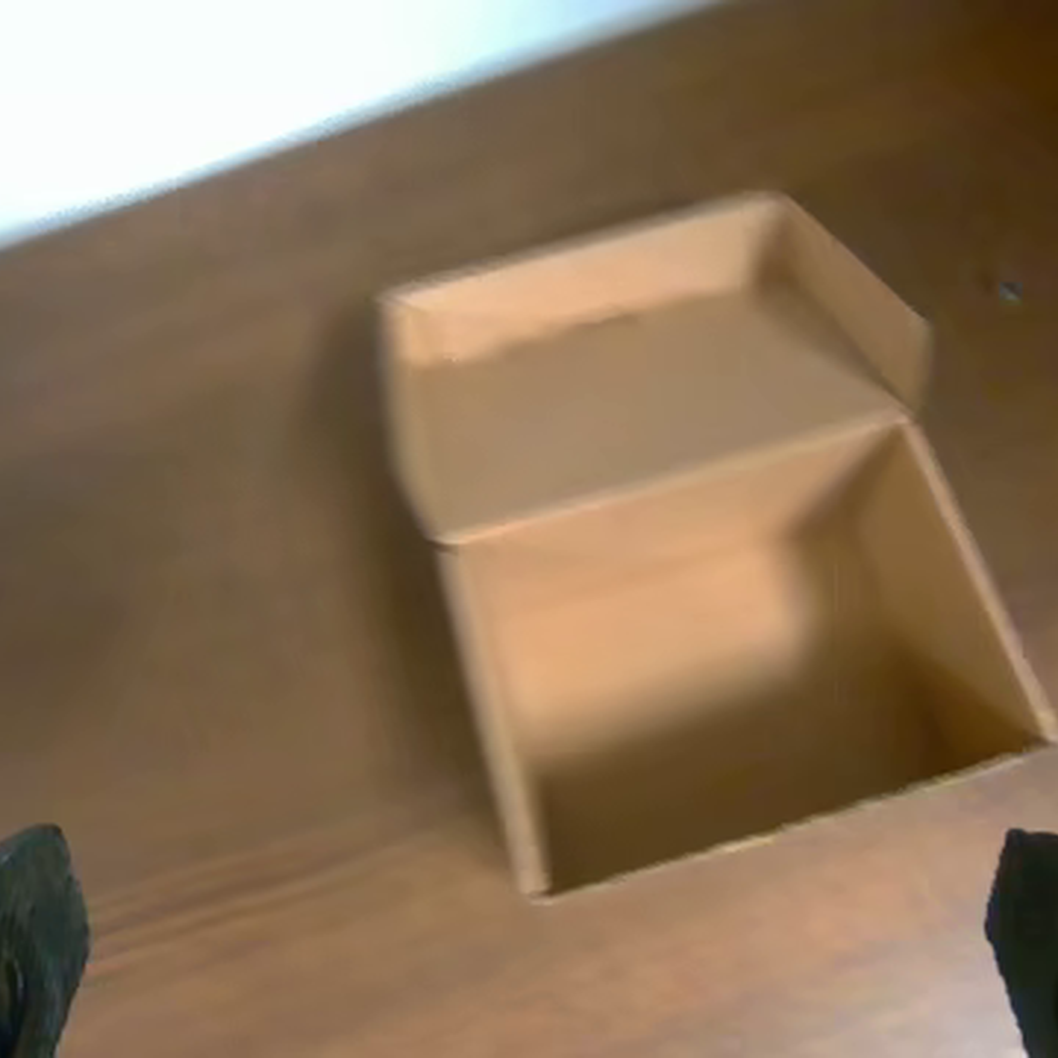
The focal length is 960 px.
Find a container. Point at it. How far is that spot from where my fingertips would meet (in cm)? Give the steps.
Where the fingertips would meet: pixel (541, 875), depth ~ 9.5 cm
Container: pixel (730, 636), depth ~ 44.7 cm
Forward = object depth - fingertip depth = 44.7 - 9.5 = 35.2 cm
Right of the fingertips ~ 8.7 cm
Down from the fingertips ~ 1.7 cm
Total distance = sqrt(forward**2 + right**2 + down**2) = sqrt(35.2**2 + 8.7**2 + 1.7**2) = 36.3 cm
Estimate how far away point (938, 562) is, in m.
0.377
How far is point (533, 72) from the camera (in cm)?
56.9
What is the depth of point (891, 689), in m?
0.432
